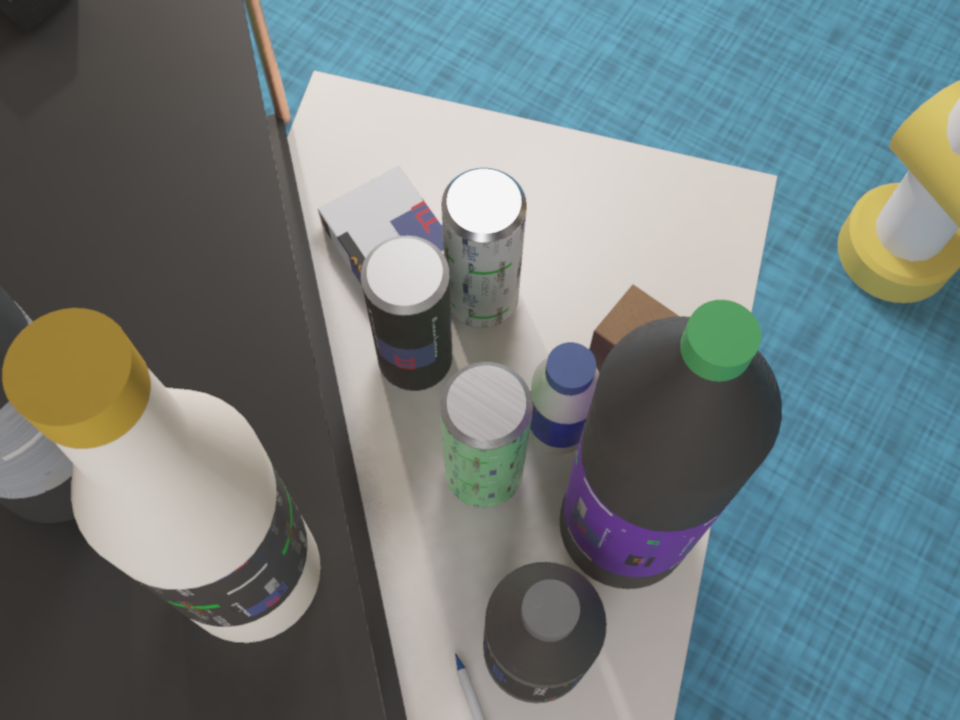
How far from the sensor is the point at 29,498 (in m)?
0.444

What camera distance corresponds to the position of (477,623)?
70.6cm

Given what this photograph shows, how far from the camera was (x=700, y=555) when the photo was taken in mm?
724

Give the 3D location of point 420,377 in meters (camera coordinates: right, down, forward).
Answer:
(-0.040, 0.012, 0.741)

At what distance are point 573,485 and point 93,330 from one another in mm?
407

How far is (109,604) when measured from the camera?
46.5cm

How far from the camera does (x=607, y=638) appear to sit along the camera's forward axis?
70.3 centimetres

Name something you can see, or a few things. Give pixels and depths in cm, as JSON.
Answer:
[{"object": "bottle", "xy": [542, 631], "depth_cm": 56.3}]

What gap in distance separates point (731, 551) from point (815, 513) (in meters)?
0.064

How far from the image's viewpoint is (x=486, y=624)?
1.990ft

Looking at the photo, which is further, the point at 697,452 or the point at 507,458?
the point at 507,458

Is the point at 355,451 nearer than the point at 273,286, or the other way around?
the point at 273,286

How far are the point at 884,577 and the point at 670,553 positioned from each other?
7.33 inches

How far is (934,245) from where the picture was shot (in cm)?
75.1

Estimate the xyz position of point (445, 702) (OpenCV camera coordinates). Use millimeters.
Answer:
(-22, 214, 687)

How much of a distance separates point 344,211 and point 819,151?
368 mm

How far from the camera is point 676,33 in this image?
88.9cm
